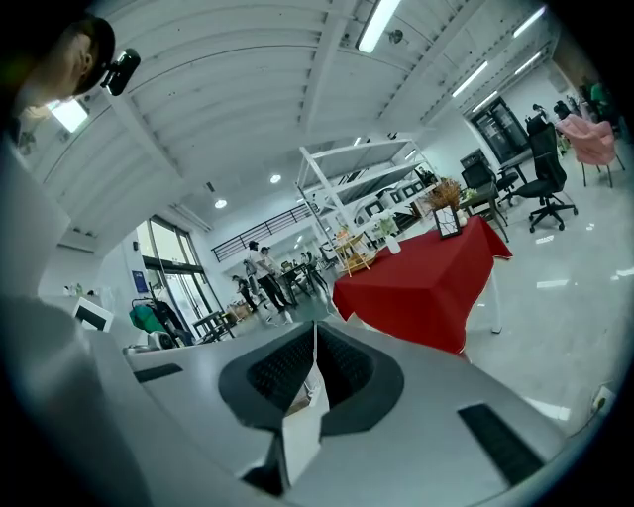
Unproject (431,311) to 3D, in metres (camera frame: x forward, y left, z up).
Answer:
(0.360, -0.329, -0.178)

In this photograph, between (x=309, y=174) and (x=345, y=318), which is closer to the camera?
(x=345, y=318)

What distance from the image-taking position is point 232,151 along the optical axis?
1.72 meters

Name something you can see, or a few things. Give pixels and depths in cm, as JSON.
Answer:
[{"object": "vase", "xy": [393, 244], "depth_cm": 86.9}]

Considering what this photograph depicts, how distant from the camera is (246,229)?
596.6cm

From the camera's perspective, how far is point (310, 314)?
7.558ft

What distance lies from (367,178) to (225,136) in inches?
72.71

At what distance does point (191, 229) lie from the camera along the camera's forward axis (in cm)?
534.7

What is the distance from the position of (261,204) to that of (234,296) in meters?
4.05

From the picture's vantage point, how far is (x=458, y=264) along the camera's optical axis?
0.40 metres

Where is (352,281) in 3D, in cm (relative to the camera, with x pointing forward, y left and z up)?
(86.0, -19.8, -18.3)

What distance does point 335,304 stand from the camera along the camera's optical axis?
1.09m

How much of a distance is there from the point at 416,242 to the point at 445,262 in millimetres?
463

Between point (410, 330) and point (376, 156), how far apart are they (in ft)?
7.81

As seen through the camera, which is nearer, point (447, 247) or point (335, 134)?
point (447, 247)

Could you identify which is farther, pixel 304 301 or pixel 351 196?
pixel 304 301

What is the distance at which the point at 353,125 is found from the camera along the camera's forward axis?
7.626ft

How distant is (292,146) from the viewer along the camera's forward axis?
202.6 cm
